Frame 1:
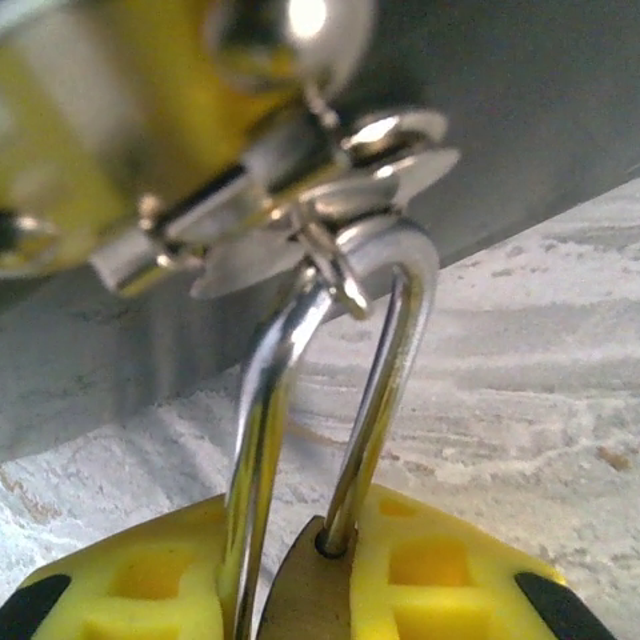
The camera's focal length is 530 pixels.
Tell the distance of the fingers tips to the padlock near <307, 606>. 2.7 cm
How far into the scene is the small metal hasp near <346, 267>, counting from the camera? 5.4 cm
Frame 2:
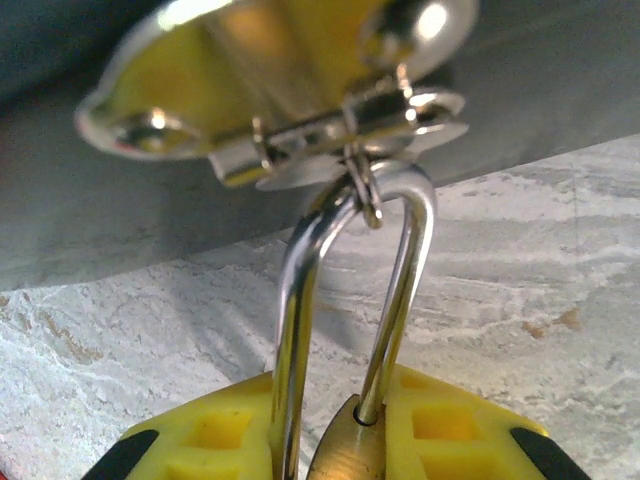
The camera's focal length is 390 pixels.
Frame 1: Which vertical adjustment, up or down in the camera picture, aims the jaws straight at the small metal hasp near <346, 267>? Up
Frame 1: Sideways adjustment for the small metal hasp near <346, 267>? Right: 0.6 cm
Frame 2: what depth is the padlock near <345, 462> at 7.2 cm
